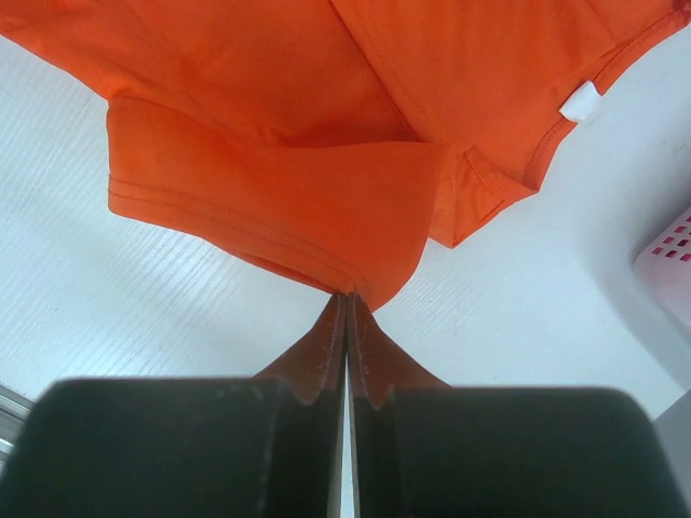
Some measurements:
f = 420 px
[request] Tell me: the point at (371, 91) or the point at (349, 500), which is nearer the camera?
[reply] the point at (371, 91)
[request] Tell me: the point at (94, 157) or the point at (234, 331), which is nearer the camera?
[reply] the point at (94, 157)
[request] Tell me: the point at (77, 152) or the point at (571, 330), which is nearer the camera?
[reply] the point at (77, 152)
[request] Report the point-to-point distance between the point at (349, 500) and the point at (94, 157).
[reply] ~320 mm
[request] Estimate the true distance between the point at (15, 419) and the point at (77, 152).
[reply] ~200 mm
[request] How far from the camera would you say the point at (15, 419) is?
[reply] ~301 mm
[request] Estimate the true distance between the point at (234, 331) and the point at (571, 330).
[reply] ~270 mm
